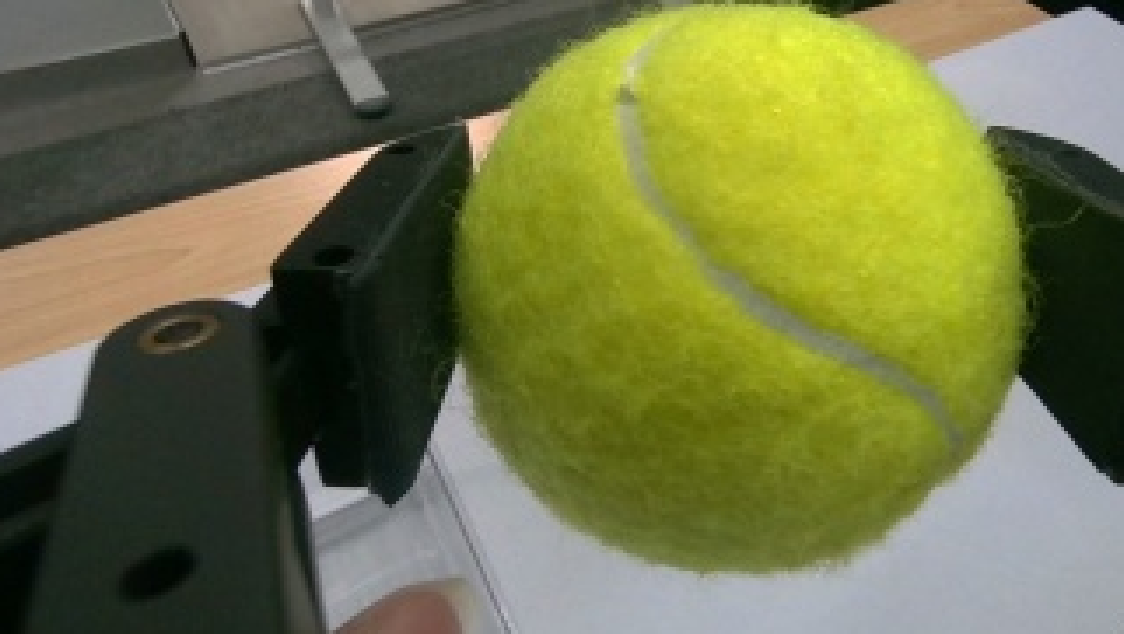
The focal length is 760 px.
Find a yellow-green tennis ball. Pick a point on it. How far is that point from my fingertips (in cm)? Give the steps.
Where the fingertips would meet: pixel (708, 211), depth ~ 10.8 cm
Yellow-green tennis ball: pixel (740, 278), depth ~ 7.4 cm
Ahead = object depth - fingertip depth = 7.4 - 10.8 = -3.4 cm
Right of the fingertips ~ 0.2 cm
Down from the fingertips ~ 0.8 cm
Distance = sqrt(ahead**2 + right**2 + down**2) = sqrt((-3.4)**2 + 0.2**2 + 0.8**2) = 3.5 cm
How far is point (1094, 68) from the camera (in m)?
0.544
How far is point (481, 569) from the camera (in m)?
0.256
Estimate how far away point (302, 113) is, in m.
1.517
